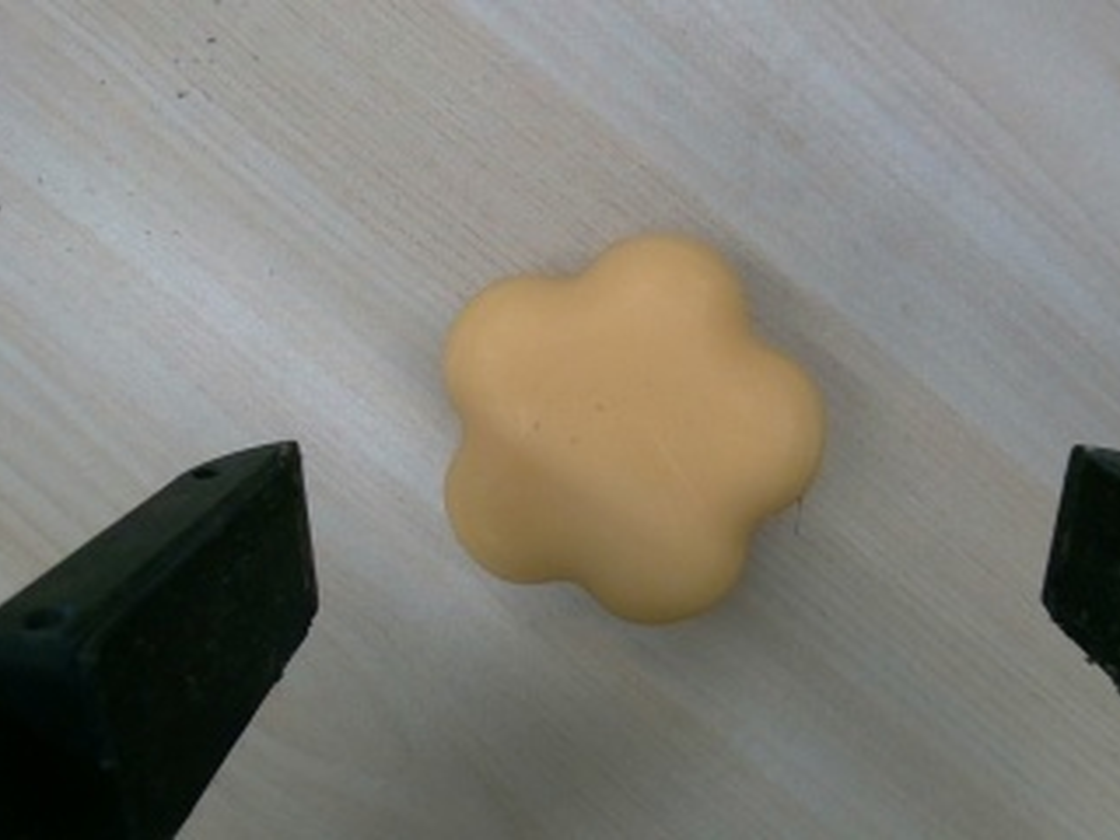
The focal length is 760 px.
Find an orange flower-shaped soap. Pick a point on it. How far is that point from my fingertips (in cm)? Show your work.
Where the fingertips would meet: at (671, 463), depth ≈ 11.2 cm
Orange flower-shaped soap: at (642, 414), depth ≈ 11.8 cm
Forward = object depth - fingertip depth = 11.8 - 11.2 = 0.6 cm
Right of the fingertips ≈ -0.4 cm
Down from the fingertips ≈ -0.7 cm
Total distance = √(forward² + right² + down²) = √(0.6² + (-0.4)² + (-0.7)²) = 1.0 cm
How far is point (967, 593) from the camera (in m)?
0.153
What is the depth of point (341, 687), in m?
0.159
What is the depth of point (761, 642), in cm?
15.5
